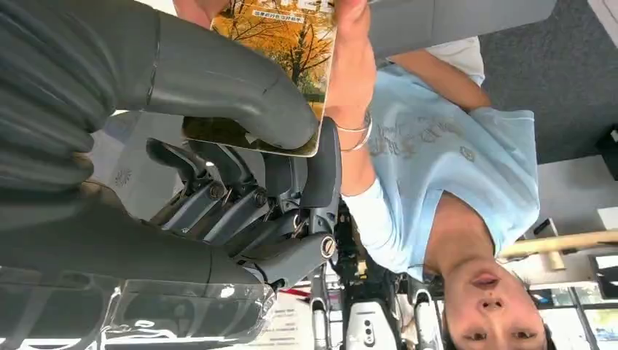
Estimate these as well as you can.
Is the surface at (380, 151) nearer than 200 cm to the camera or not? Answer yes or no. Yes.
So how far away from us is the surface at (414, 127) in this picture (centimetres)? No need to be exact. Around 70 cm.
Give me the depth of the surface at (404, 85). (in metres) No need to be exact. Around 0.72 m.
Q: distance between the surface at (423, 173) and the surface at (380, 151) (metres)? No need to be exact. Around 0.10 m.
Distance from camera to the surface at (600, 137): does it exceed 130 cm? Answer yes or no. Yes.
